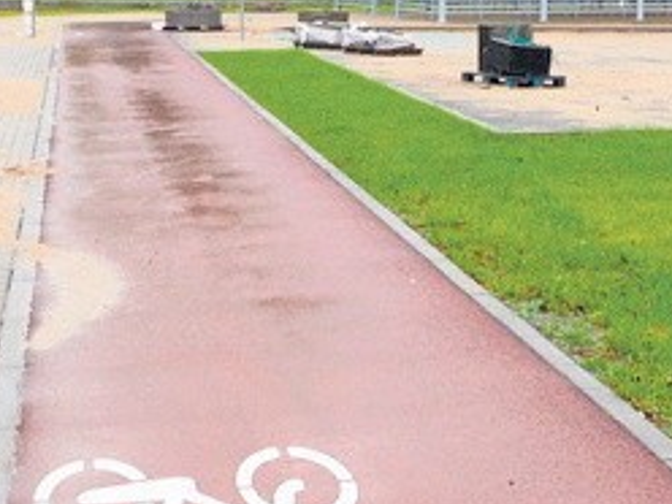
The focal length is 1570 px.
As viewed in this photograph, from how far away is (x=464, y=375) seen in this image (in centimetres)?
805

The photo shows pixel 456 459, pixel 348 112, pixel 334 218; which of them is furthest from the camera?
pixel 348 112

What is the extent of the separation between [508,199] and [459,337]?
465 centimetres

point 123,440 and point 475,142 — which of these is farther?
point 475,142

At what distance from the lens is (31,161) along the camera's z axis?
16676mm

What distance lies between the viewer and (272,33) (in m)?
40.1

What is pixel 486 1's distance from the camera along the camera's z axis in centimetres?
4686

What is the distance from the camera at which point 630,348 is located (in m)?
8.33

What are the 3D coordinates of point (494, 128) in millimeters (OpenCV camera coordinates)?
(1890, -1469, 18685)

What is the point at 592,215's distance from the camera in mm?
12429

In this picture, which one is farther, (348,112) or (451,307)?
(348,112)

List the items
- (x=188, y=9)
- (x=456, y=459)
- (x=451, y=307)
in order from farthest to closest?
(x=188, y=9), (x=451, y=307), (x=456, y=459)

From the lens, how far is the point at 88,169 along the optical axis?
16.1 meters

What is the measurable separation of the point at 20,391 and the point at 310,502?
226cm

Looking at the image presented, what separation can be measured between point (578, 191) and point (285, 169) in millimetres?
3279

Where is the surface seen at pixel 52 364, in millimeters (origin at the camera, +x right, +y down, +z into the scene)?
(-1492, 601, 8515)

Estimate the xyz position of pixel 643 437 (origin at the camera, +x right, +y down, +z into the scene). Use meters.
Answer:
(1.36, 0.82, 6.86)

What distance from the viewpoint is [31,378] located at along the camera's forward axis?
27.0 feet

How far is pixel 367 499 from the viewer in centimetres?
625

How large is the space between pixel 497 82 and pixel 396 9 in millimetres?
20566

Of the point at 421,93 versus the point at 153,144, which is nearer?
the point at 153,144

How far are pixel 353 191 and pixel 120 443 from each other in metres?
7.08

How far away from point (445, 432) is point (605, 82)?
2026cm
